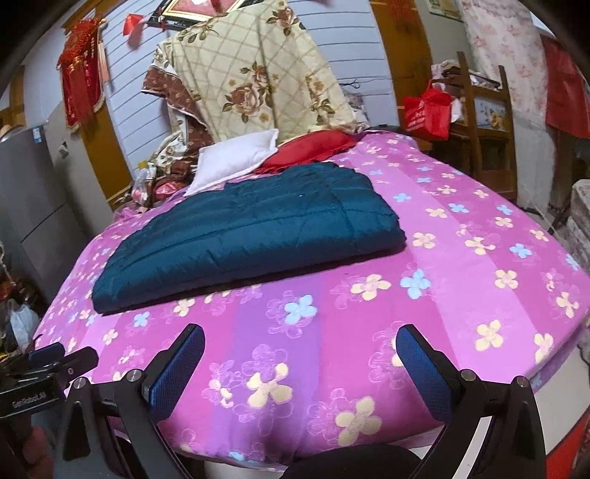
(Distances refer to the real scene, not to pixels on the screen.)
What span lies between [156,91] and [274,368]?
4.466 ft

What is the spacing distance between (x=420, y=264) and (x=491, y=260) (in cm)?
11.3

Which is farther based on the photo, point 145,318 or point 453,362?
point 145,318

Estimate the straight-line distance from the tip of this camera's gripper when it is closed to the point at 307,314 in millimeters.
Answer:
119

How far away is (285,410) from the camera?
16.6 centimetres

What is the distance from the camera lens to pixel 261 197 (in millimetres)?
344

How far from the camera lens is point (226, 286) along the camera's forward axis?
1.042 ft

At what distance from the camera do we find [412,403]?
0.466 feet

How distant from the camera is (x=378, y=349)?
192 millimetres

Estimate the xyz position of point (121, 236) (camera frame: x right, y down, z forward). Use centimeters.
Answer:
(-70.6, -10.0, 71.9)

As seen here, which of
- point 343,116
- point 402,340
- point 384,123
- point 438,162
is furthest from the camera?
point 384,123

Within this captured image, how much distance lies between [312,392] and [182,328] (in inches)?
7.56

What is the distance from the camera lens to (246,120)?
3.222 ft

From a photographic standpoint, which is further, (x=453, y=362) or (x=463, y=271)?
(x=463, y=271)

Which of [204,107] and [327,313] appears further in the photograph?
[204,107]

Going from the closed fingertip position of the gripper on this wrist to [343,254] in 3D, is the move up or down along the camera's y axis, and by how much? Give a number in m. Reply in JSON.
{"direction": "up", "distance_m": 0.045}

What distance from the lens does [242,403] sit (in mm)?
177

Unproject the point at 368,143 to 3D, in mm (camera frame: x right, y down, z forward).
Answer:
(276, -454, 766)

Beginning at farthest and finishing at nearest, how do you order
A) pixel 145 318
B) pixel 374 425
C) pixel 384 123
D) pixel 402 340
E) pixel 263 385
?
pixel 384 123, pixel 145 318, pixel 263 385, pixel 374 425, pixel 402 340

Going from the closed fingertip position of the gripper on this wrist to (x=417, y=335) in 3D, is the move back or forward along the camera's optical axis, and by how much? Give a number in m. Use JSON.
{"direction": "back", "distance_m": 0.036}

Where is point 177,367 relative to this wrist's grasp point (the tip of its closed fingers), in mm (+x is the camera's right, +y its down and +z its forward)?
(-50, 7, -52)

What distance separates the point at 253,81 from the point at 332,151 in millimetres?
606

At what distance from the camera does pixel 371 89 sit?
1006 millimetres

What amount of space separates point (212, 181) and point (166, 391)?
0.916 meters

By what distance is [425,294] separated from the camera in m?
0.224

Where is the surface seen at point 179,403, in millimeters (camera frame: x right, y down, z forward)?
(-123, 149, 182)

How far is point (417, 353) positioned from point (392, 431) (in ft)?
0.342
